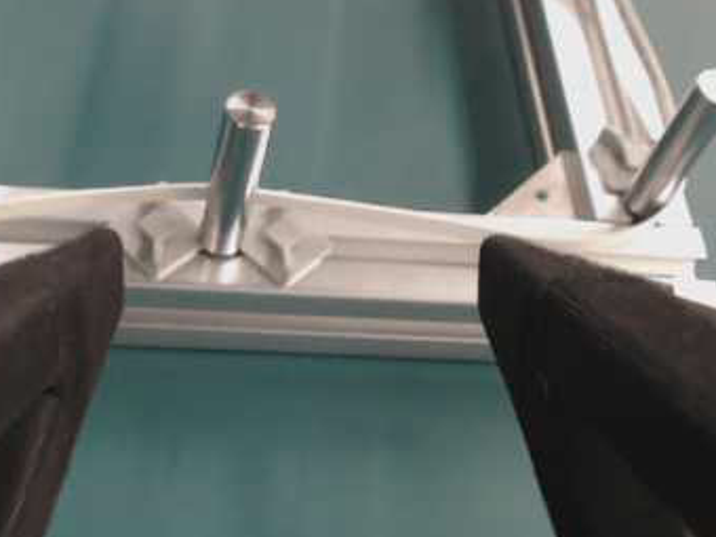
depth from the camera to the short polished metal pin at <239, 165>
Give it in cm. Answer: ~31.8cm
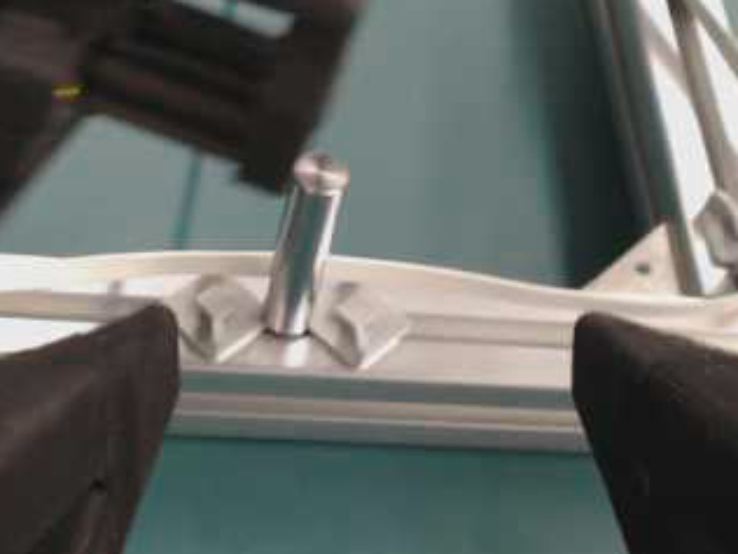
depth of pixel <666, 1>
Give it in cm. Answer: ~46.0cm
